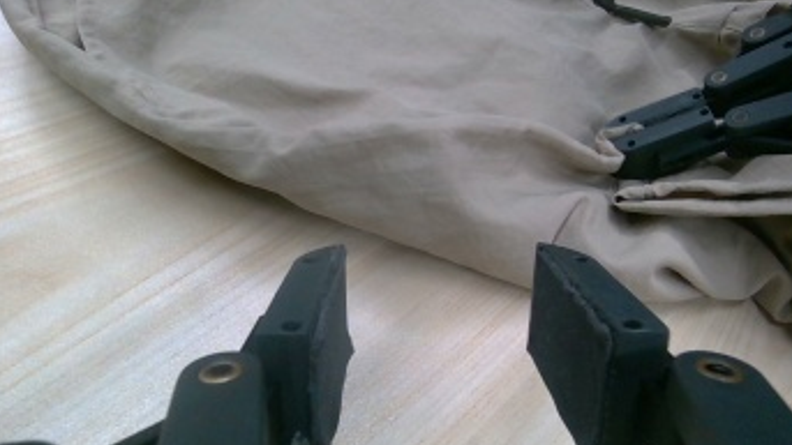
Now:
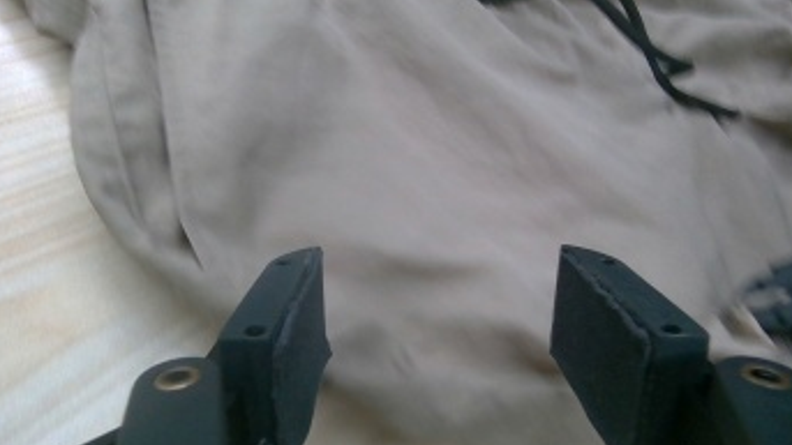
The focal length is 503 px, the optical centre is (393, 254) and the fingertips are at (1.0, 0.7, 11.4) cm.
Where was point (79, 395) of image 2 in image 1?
[64, 339]
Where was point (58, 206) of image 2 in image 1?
[35, 157]
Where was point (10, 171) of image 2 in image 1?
out of view
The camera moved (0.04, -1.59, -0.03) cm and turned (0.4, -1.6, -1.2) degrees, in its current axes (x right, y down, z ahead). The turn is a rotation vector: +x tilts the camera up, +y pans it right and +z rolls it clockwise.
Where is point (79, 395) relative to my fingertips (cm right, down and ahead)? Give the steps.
Match in image 1: (64, 339)
Lens distortion: small
With the camera's turn undone = (64, 339) rotated by (-0.4, 1.6, 1.2) degrees = (82, 334)
Disparity in y = 334 − 395 = -61 px
Pixels from centre = 334 − 254 = 80 px
Depth = (focal length × move down − pixels from centre × move ahead) / disparity = (503 × (-1.59) − 80 × (-0.03)) / (-61) = (-799.77 − (-2.4)) / (-61) = -797.37 / (-61) = 13.1 cm
Right of the camera = (x − centre x) × depth / focal length = (79 − 393) × 13.1 / 503 = -8.2 cm
Down from the camera = (y − centre y) × depth / focal length = (395 − 254) × 13.1 / 503 = 3.7 cm
Offset = (right, down, depth) − fingertips = (-8.2, 3.7, 13.1) − (1.0, 0.7, 11.4) = (-9.2, 3.0, 1.7) cm
If I closed now, would that point be between the fingertips? no
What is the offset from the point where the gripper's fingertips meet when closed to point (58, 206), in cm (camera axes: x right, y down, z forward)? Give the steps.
Match in image 1: (35, 157)
Lens distortion: small
With the camera's turn undone = (35, 157) rotated by (-0.4, 1.6, 1.2) degrees = (58, 155)
Disparity in y = 155 − 206 = -51 px
Pixels from centre = 155 − 254 = -99 px
Depth = (focal length × move down − pixels from centre × move ahead) / disparity = (503 × (-1.59) − (-99) × (-0.03)) / (-51) = (-799.77 − 2.97) / (-51) = -802.74 / (-51) = 15.7 cm
Right of the camera = (x − centre x) × depth / focal length = (58 − 393) × 15.7 / 503 = -10.5 cm
Down from the camera = (y − centre y) × depth / focal length = (206 − 254) × 15.7 / 503 = -1.5 cm
Offset = (right, down, depth) − fingertips = (-10.5, -1.5, 15.7) − (1.0, 0.7, 11.4) = (-11.5, -2.2, 4.3) cm
If I closed now, would that point be between the fingertips? no
